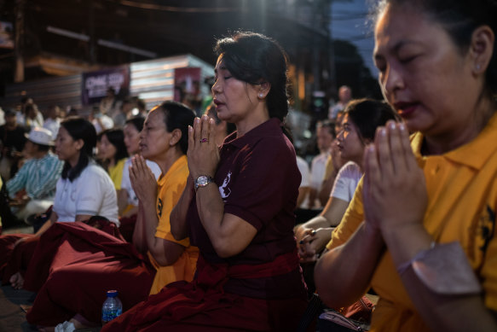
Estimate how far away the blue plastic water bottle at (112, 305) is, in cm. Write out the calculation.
Edge pixels: (109, 290), (109, 321)
True size ≈ 20.6 cm
Apparent size = 321 - 290 = 31 px
Focal length ≈ 410 px
Distance from the camera = focal length * true size / apparent size = 410 * 20.6 / 31 = 272.5 cm
